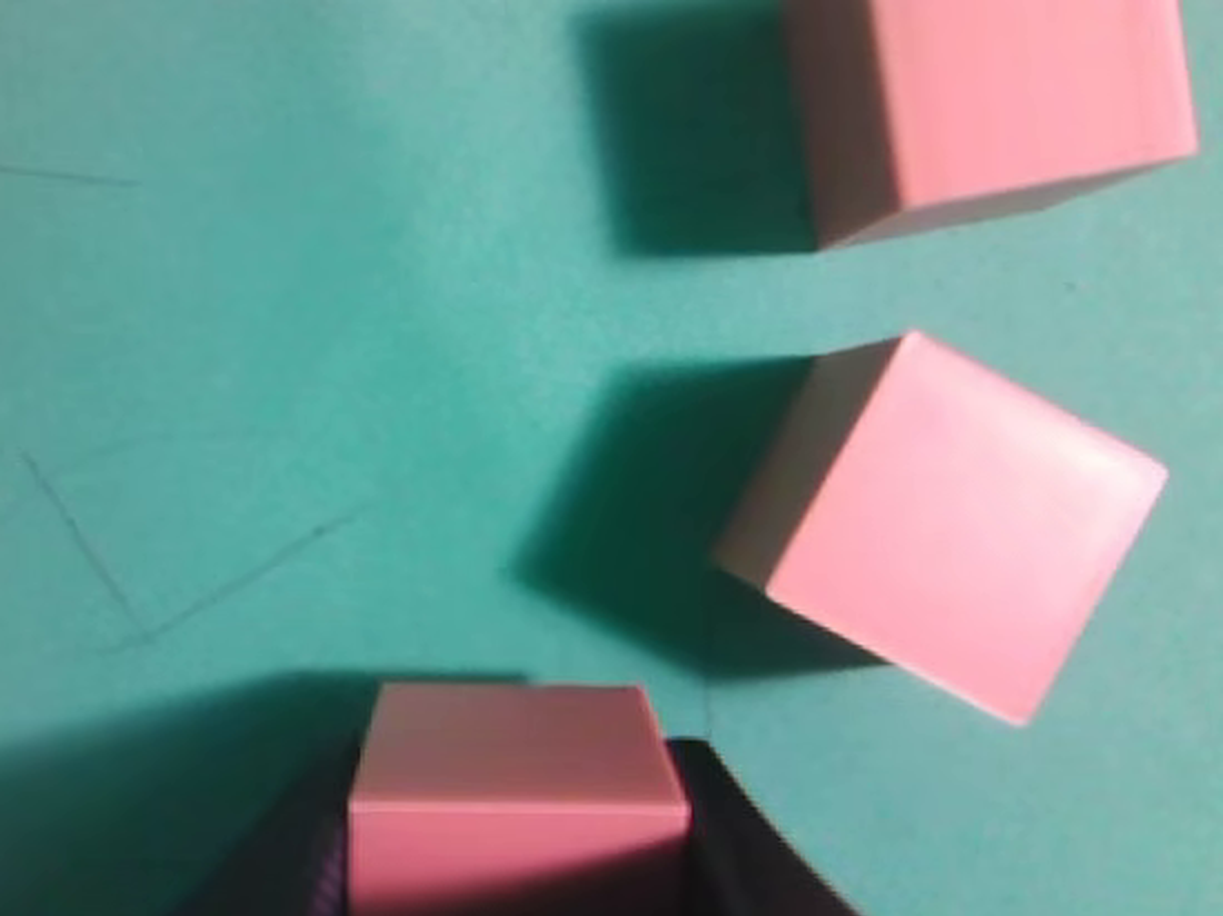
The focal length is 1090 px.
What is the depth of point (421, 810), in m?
0.096
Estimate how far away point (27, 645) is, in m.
0.139
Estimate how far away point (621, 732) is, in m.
0.113
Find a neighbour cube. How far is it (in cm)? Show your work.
Pixel: (519, 812)
Edge pixels: (350, 875), (679, 875)
Apparent span = 679 - 350 = 329 px
Actual span ≈ 2.9 cm
Distance from the camera = focal length * actual span / apparent span = 1090 * 2.9 / 329 = 9.6 cm
